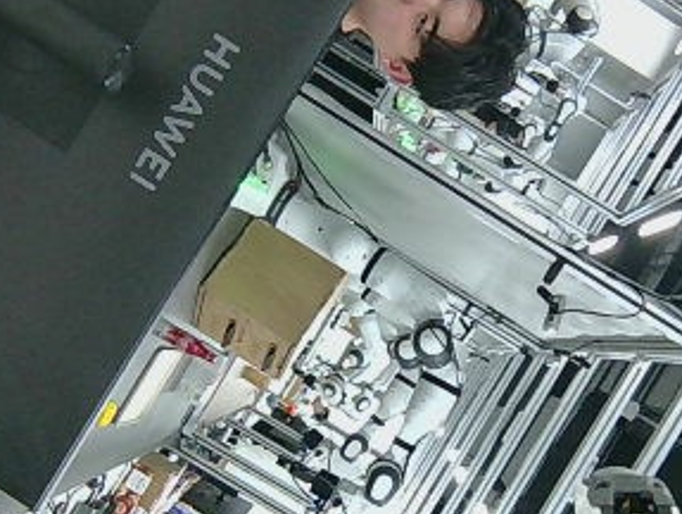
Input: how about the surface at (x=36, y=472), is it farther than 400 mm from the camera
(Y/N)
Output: Y
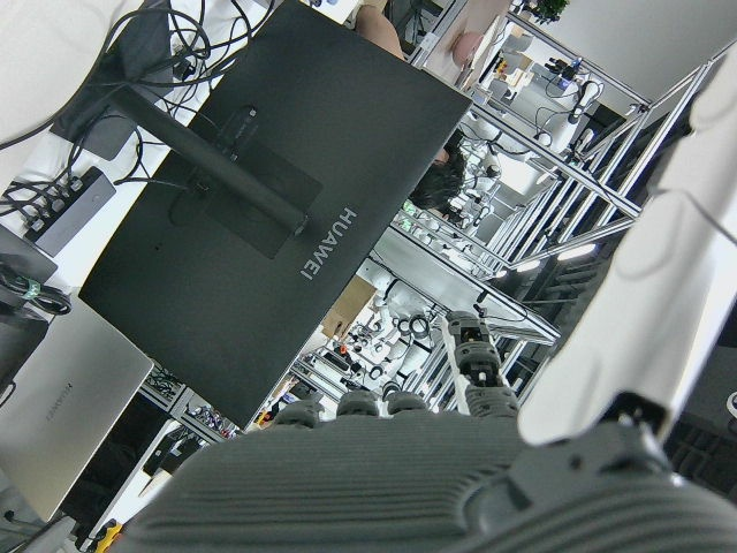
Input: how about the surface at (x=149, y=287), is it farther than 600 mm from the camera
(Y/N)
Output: Y
